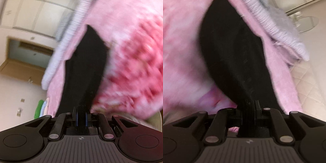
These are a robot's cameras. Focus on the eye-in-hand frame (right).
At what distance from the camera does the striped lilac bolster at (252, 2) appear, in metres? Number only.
0.802
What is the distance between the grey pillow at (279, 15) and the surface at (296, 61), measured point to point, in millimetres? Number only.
552
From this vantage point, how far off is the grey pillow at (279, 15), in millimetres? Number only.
1229
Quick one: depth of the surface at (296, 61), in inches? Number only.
52.4
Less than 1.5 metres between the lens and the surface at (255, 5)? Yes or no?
Yes
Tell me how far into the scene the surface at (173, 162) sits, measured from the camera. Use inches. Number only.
1.6
